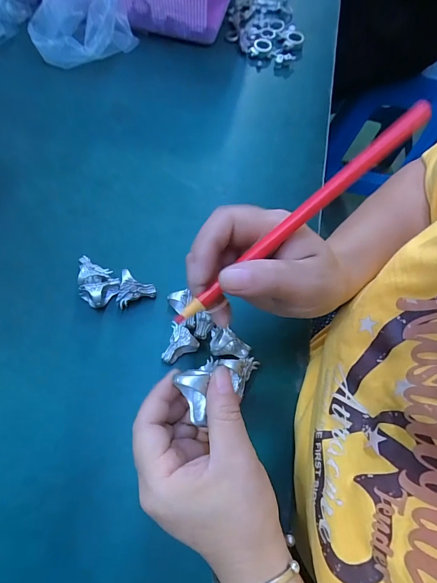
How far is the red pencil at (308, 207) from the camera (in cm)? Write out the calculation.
Edge pixels: (177, 323), (430, 104)
Physical size across the line of sight ≈ 18.4 cm
Apparent size = √((430 - 177)² + (323 - 104)²) = 335 px
Focal length ≈ 330 px
Depth = focal length × physical size / apparent size = 330 × 18.4 / 335 = 18.1 cm
